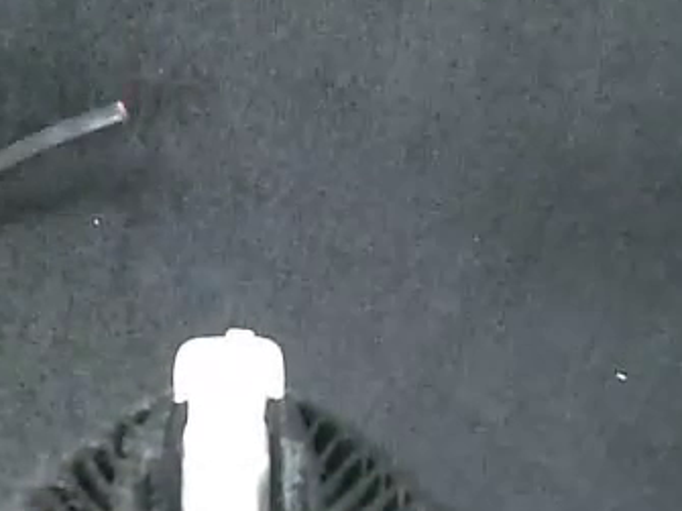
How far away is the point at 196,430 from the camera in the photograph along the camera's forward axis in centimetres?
12.0

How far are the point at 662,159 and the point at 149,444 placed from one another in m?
0.17

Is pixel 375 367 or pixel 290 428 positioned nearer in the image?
pixel 290 428

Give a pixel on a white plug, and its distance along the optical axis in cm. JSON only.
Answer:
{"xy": [226, 477], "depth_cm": 11.7}

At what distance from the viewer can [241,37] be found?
0.22 metres

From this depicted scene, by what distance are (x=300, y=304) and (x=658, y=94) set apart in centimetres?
10.3

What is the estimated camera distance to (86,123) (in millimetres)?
220

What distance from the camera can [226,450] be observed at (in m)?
0.12

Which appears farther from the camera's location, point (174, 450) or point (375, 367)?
point (375, 367)

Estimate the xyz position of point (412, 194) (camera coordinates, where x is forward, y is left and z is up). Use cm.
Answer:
(23.4, -1.8, 1.5)

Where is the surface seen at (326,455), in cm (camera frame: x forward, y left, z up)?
(11.3, 0.2, -2.5)

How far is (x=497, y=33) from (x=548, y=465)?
11.3 cm

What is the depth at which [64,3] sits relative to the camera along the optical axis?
216 mm

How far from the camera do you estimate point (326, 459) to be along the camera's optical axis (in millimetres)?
113

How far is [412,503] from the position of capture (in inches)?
4.03

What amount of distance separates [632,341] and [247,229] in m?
0.10

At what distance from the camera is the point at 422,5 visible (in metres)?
0.23

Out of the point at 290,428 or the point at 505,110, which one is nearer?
the point at 290,428
